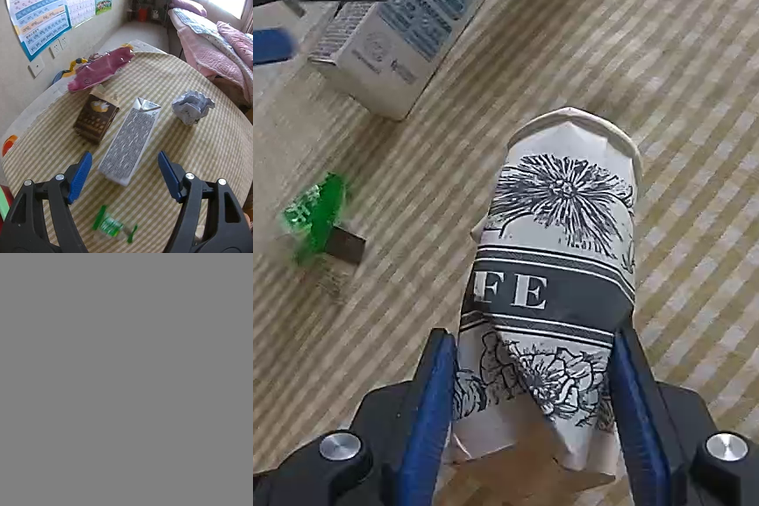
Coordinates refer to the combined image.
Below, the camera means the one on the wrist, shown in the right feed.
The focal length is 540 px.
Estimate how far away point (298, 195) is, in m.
0.291
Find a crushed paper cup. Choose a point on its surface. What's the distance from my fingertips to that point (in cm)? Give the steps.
Where the fingertips would meet: at (535, 362), depth ≈ 12.9 cm
Crushed paper cup: at (556, 308), depth ≈ 11.5 cm
Ahead = object depth − fingertip depth = 11.5 − 12.9 = -1.4 cm
Right of the fingertips ≈ 0.4 cm
Down from the fingertips ≈ -1.6 cm
Straight-line distance = √(ahead² + right² + down²) = √((-1.4)² + 0.4² + (-1.6)²) = 2.2 cm
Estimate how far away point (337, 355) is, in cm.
21.7
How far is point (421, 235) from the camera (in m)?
0.222
